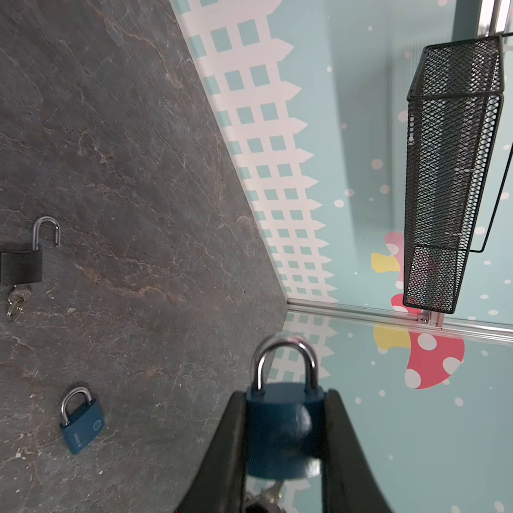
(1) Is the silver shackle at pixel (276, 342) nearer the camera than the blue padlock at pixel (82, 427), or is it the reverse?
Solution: The silver shackle sits closer.
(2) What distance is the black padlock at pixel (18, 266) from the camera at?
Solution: Roughly 25.7 cm from the viewpoint.
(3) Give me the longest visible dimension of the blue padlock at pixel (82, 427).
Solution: It's 5.5 cm long.
